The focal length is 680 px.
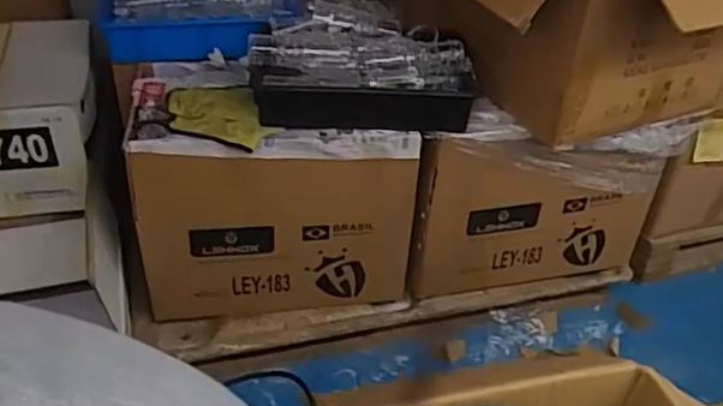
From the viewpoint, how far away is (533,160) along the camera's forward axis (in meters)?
1.341

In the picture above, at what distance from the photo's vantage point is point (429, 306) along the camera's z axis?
153.8cm

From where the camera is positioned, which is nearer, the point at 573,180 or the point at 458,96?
the point at 458,96

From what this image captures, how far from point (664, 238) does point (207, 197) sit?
3.845 ft

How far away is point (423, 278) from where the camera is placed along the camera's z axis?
148.7cm

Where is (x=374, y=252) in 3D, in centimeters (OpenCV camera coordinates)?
(2.6, 10.3, 140.0)

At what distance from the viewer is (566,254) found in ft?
5.079

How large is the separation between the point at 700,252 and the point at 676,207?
0.241 meters

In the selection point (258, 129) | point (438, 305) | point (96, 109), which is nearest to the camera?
point (258, 129)

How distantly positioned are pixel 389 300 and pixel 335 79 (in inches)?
20.19

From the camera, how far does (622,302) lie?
1.687 m

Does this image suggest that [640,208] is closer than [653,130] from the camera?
No

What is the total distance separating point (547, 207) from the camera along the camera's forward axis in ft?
4.722

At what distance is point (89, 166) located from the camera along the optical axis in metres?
1.383

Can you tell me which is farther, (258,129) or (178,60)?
(178,60)

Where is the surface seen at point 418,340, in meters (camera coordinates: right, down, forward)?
(0.133, 0.321, 1.590)

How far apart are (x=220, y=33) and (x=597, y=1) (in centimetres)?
76.0

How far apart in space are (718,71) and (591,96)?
0.855 ft

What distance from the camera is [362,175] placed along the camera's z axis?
129.0 centimetres

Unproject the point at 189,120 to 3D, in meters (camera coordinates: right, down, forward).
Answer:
(-0.316, -0.151, 1.249)

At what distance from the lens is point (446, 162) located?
130.4cm

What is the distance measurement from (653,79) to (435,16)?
1.629 feet

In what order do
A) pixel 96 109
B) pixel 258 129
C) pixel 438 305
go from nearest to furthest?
pixel 258 129 < pixel 96 109 < pixel 438 305
